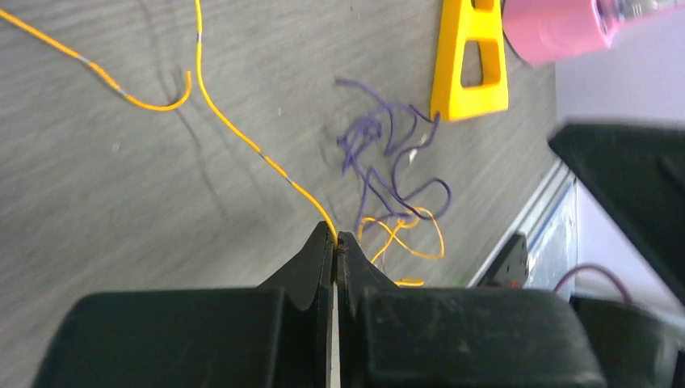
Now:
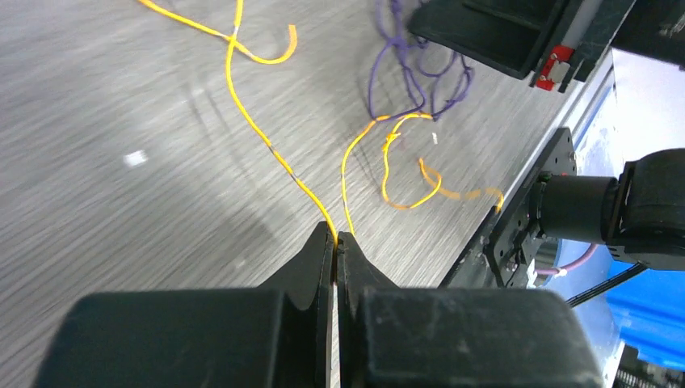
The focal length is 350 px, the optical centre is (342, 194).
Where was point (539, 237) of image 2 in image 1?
hidden
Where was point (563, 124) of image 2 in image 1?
[520, 227]
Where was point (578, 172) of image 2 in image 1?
[530, 275]
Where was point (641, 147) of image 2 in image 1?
[594, 242]
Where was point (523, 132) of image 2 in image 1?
[476, 245]
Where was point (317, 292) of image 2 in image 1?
on the gripper
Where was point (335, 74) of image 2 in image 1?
[259, 229]
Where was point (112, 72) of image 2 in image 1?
out of view
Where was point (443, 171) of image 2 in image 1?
hidden
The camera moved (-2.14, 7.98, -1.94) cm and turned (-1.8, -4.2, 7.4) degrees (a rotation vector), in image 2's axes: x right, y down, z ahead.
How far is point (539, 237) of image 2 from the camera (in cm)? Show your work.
Match in image 1: hidden, so can't triangulate
Depth: about 34.7 cm
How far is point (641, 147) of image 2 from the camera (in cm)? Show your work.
Match in image 1: (594, 242)
Lens distortion: small
Corrected for the turn = (594, 242) rotated by (1.8, 4.2, -7.4) degrees = (638, 197)
Parallax in y = 197 - 147 = 50 px
Pixels from centre = 197 - 194 = 3 px
Depth = (focal length * move down - pixels from centre * move ahead) / parallax = (350 * 7.98 - 3 * (-1.94)) / 50 = (2793 - (-5.82)) / 50 = 2798.82 / 50 = 56.0 cm
